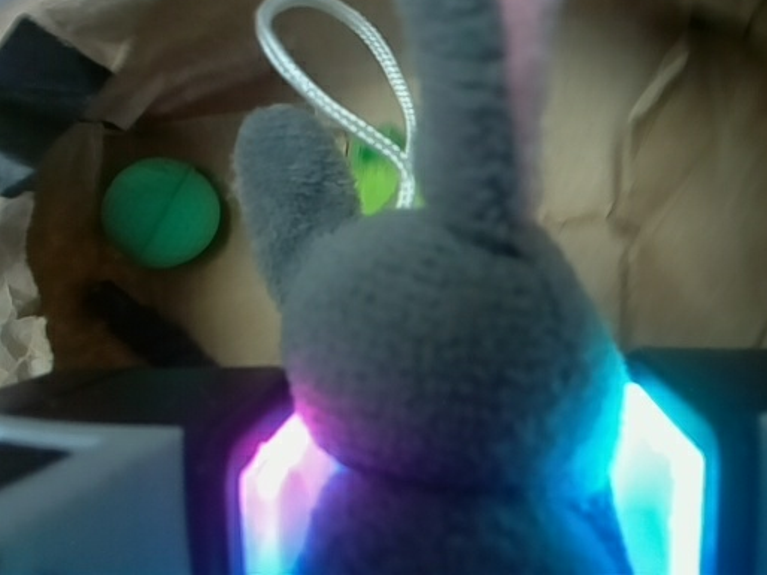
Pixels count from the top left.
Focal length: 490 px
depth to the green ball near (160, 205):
16.8 cm
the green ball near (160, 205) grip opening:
3.9 cm
